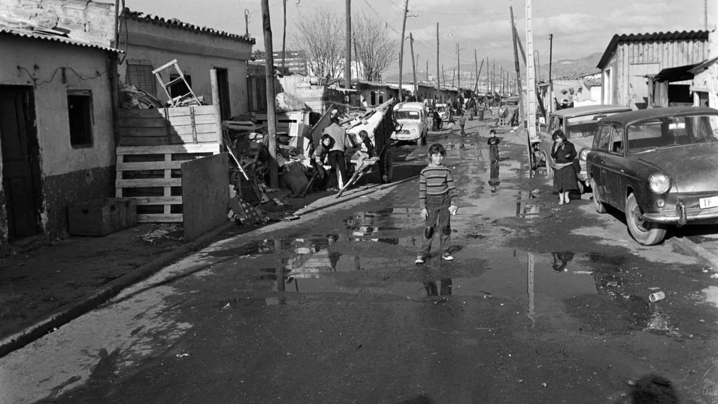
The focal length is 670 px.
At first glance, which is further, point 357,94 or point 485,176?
point 357,94

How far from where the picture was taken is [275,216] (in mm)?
13086

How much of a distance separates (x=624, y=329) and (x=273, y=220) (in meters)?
8.09

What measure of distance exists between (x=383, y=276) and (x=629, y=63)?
69.0ft

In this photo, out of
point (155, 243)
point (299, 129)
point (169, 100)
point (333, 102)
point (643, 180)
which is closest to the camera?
point (643, 180)

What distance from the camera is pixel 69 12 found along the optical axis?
1470 centimetres

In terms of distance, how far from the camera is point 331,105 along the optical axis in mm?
23703

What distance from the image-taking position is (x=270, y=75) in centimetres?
1630

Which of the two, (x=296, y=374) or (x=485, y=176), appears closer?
(x=296, y=374)

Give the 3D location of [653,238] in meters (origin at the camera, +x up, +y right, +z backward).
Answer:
(-0.50, 3.96, -8.99)

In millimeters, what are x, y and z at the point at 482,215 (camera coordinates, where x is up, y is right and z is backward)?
(-248, 2320, -12508)

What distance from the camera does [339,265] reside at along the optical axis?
888 centimetres

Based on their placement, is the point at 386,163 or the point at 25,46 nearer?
the point at 25,46

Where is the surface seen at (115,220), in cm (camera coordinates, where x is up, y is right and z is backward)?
(-32, -413, -1134)

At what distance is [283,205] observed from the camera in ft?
48.0

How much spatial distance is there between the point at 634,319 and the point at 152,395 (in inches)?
165

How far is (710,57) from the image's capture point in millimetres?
15211

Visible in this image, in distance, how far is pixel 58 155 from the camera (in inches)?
431

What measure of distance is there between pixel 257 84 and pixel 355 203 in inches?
379

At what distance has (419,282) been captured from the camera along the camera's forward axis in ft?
25.4

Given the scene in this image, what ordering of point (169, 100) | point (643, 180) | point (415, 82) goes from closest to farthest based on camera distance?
point (643, 180), point (169, 100), point (415, 82)

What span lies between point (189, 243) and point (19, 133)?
3.03m

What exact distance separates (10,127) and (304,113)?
39.2ft
